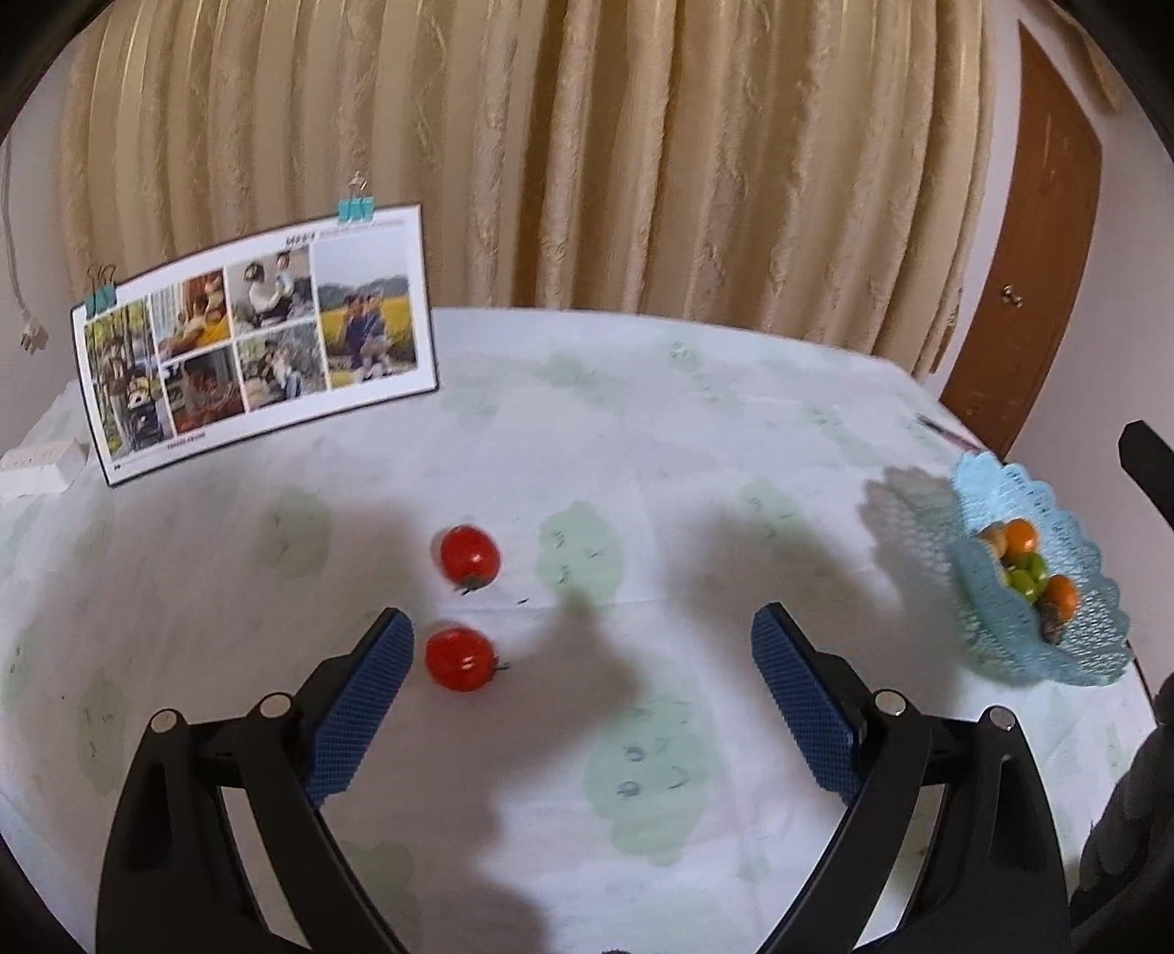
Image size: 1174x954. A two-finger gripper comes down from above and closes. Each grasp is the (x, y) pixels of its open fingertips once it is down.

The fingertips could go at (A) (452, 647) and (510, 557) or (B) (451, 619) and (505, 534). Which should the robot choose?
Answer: B

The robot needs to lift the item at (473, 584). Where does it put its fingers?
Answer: [[420, 576], [522, 564]]

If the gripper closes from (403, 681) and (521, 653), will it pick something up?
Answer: Yes

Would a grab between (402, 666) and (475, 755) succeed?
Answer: No

